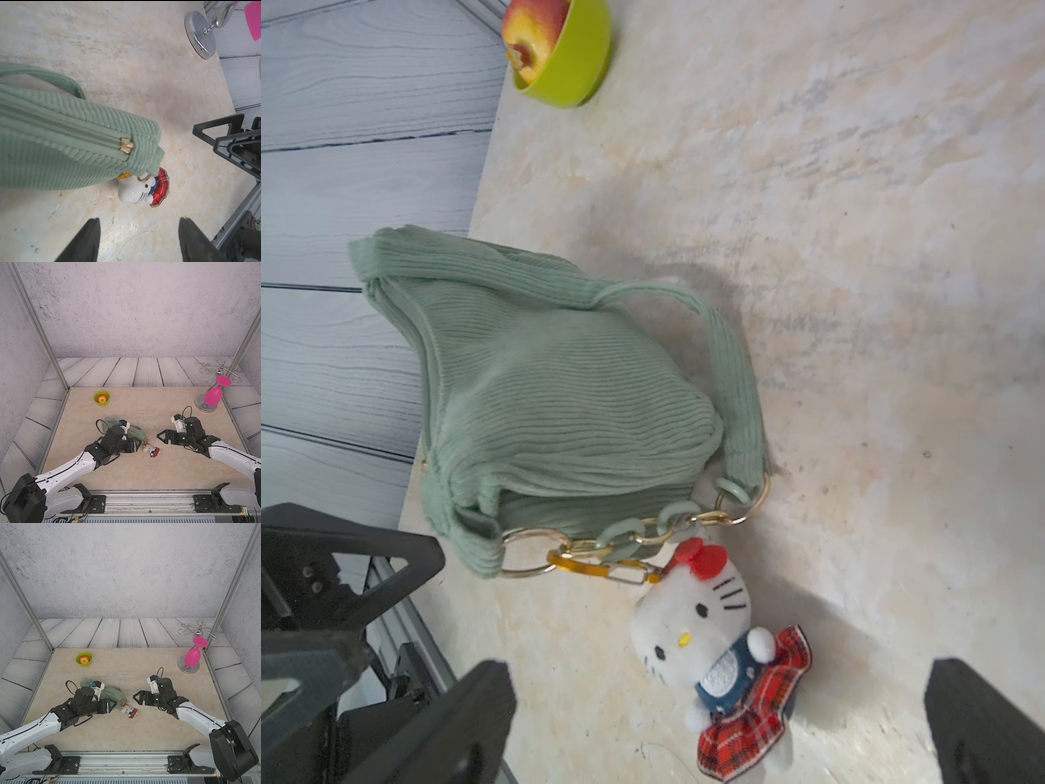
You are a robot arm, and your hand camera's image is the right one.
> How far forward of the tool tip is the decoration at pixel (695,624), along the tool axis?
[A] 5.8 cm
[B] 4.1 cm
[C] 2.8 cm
[A] 5.8 cm
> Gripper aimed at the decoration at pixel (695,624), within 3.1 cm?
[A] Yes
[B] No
[B] No
